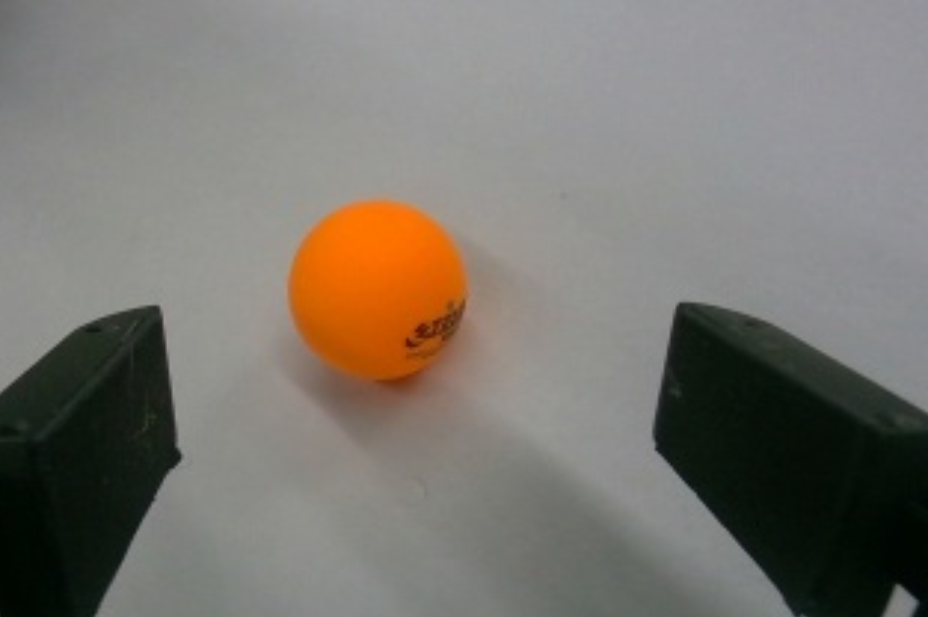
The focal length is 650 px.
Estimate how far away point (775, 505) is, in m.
0.075
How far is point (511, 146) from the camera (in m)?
0.185
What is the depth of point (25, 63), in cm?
27.8
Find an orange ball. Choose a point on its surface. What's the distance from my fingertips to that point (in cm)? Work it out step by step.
Where the fingertips would meet: pixel (420, 393), depth ≈ 11.2 cm
Orange ball: pixel (378, 283), depth ≈ 12.7 cm
Forward = object depth − fingertip depth = 12.7 − 11.2 = 1.5 cm
Right of the fingertips ≈ -0.7 cm
Down from the fingertips ≈ -2.1 cm
Straight-line distance = √(forward² + right² + down²) = √(1.5² + (-0.7)² + (-2.1)²) = 2.7 cm
